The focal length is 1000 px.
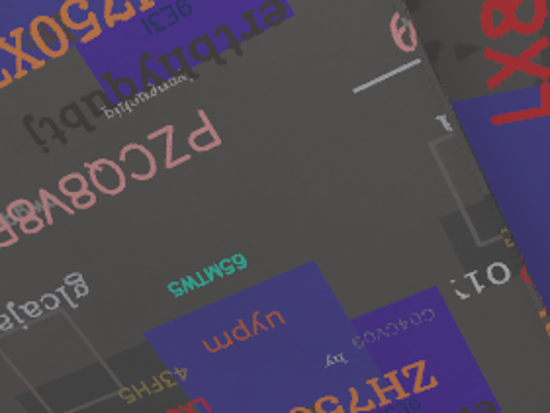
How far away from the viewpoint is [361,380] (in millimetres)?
168

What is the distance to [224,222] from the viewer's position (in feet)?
0.50

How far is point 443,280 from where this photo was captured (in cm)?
15.8

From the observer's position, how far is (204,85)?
0.464ft

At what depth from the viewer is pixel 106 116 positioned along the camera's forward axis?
14.4cm

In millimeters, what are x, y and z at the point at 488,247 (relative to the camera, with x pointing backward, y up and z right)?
(-155, -6, 33)

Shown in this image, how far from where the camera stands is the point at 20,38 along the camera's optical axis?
5.42 inches

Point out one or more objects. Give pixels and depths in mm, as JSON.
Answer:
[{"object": "book", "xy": [94, 229], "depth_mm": 153}]

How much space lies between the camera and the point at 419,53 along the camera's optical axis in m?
0.14

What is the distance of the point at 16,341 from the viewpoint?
16.4cm
